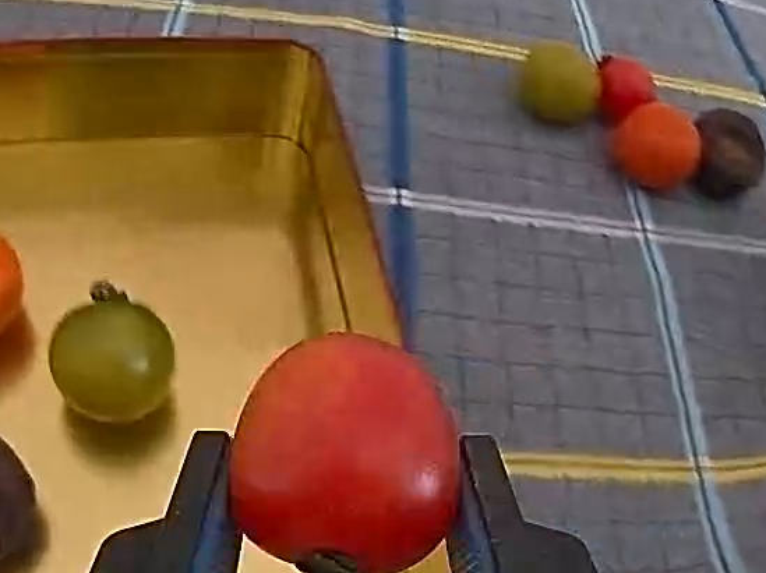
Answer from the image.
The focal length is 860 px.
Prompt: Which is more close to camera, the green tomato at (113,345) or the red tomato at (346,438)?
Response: Looks like the red tomato.

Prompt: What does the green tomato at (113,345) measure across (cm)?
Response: I'd estimate 3.7 cm.

